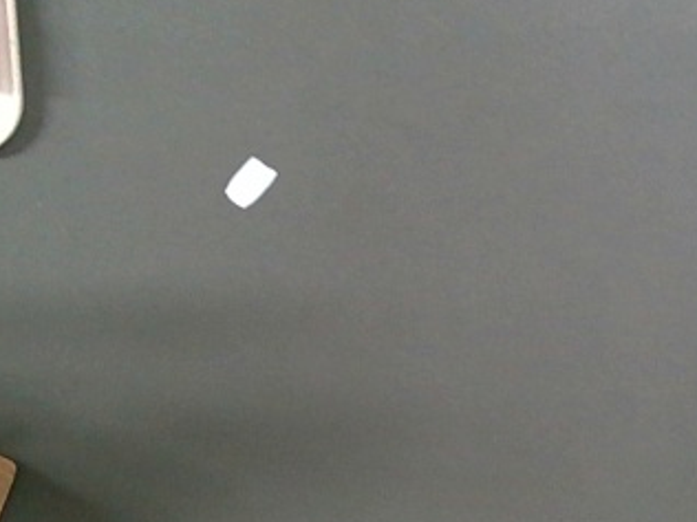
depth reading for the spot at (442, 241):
51.4 cm.
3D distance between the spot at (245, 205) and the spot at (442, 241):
11.8 cm.
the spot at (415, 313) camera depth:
52.5 cm.
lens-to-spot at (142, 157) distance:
52.2 cm.
